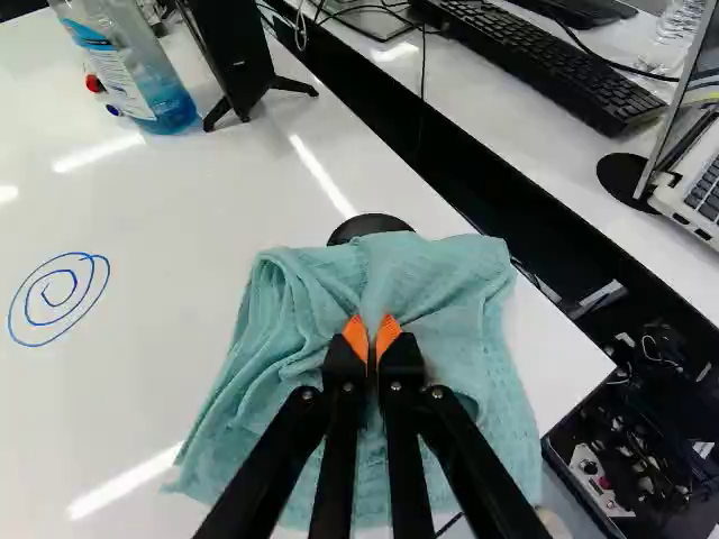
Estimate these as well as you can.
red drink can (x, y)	Not found.
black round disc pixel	[370, 228]
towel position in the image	[305, 304]
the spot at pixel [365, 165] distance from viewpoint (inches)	11.9
